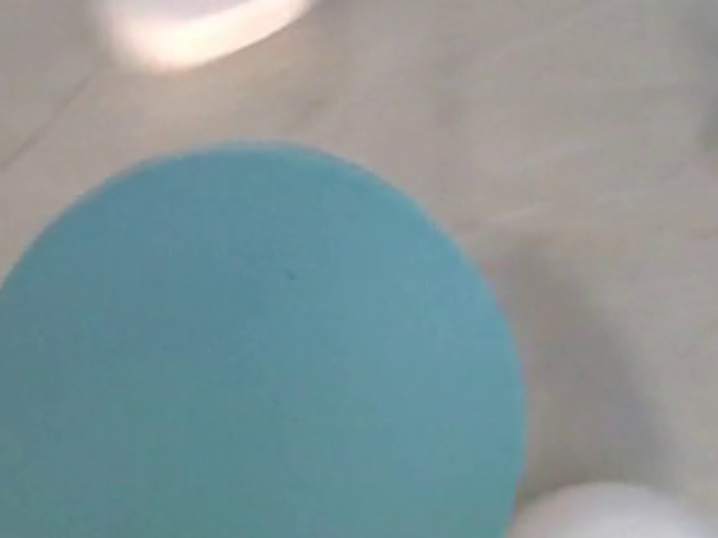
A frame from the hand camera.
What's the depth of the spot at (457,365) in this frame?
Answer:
7.5 centimeters.
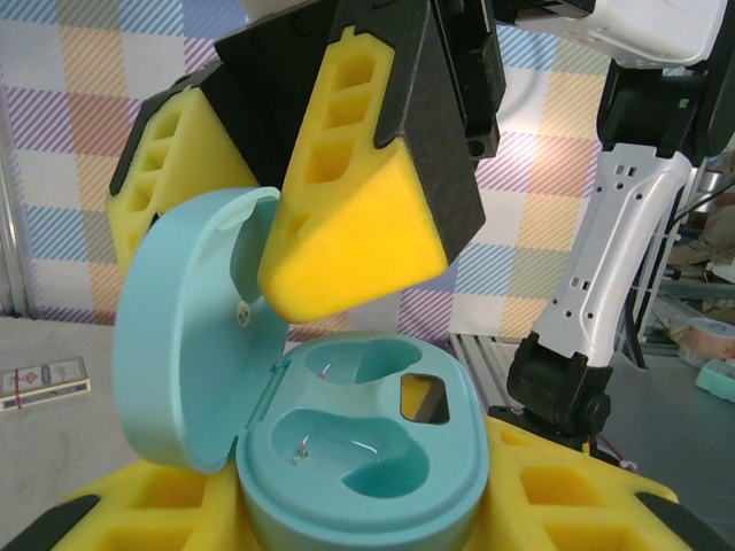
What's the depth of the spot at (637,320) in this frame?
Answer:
73.3 centimeters.
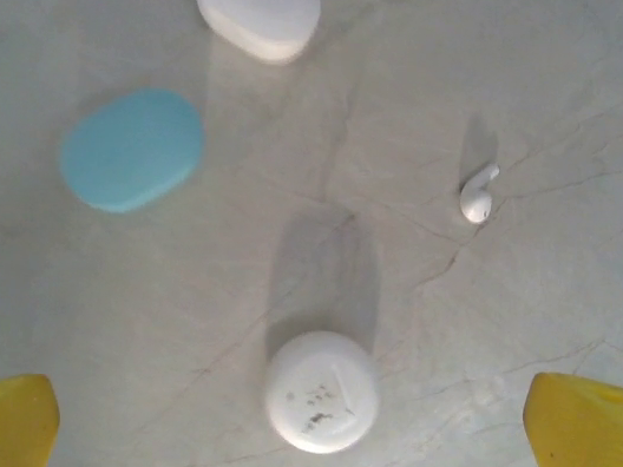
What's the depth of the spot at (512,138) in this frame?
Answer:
24.6 centimeters.
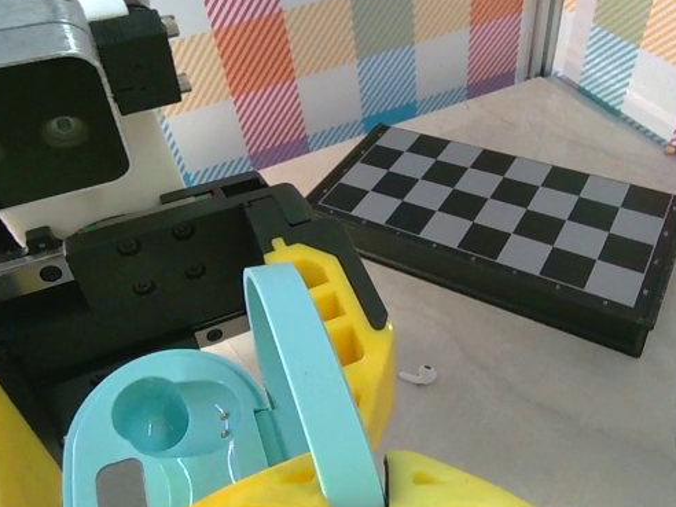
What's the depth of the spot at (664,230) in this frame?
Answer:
49.1 centimeters.
